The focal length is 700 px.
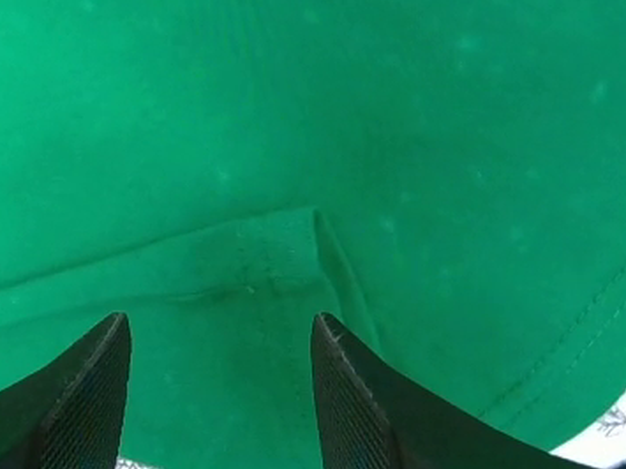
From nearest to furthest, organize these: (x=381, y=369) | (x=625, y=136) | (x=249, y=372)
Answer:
(x=381, y=369) → (x=625, y=136) → (x=249, y=372)

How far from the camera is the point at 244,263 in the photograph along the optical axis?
0.588 feet

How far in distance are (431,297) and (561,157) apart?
4.5 centimetres

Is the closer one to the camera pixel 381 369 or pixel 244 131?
pixel 381 369

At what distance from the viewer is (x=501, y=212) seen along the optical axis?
17.3cm

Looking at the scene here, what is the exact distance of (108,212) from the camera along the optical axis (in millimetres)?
180

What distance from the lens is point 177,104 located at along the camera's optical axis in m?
0.171

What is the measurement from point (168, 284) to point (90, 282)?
2.2cm

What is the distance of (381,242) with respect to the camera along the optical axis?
6.95 inches

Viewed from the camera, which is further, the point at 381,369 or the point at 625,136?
the point at 625,136

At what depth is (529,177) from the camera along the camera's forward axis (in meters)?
0.170

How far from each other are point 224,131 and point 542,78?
0.074 metres

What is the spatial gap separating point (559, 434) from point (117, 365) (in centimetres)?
11.8

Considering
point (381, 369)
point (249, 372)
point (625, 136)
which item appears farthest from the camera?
point (249, 372)

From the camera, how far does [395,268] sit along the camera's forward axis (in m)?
0.178

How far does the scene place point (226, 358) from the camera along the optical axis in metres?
0.185

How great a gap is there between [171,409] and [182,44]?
98 mm

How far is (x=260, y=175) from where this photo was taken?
0.174 m

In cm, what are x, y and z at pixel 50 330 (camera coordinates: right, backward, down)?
(-7.4, -18.9, 2.7)

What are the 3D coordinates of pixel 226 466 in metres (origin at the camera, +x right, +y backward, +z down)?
(-0.024, -0.194, 0.066)

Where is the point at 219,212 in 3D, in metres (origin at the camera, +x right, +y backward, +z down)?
(-0.024, -0.178, -0.006)
